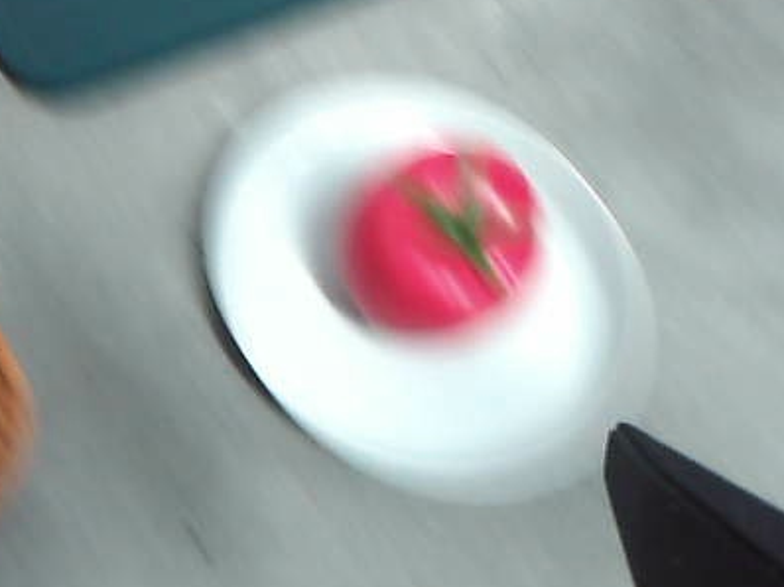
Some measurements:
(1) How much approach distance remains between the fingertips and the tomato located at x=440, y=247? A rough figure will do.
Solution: 19cm
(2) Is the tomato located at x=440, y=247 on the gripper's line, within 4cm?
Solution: no
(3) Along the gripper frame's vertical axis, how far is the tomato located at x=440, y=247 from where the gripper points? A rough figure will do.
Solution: 4cm down
